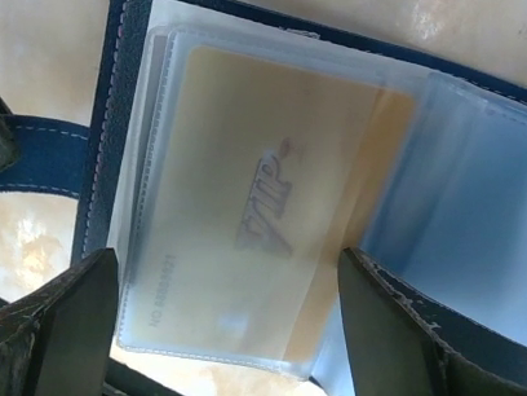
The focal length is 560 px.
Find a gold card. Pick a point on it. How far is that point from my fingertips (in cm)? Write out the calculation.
Where the fingertips would meet: pixel (228, 260), depth ≈ 14.9 cm
Gold card: pixel (282, 140), depth ≈ 13.1 cm
Ahead = object depth - fingertip depth = 13.1 - 14.9 = -1.8 cm
Right of the fingertips ≈ 1.3 cm
Down from the fingertips ≈ -3.0 cm
Straight-line distance = √(ahead² + right² + down²) = √((-1.8)² + 1.3² + (-3.0)²) = 3.7 cm
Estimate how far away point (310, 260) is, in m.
0.147
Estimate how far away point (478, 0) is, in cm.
12.4
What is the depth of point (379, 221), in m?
0.141
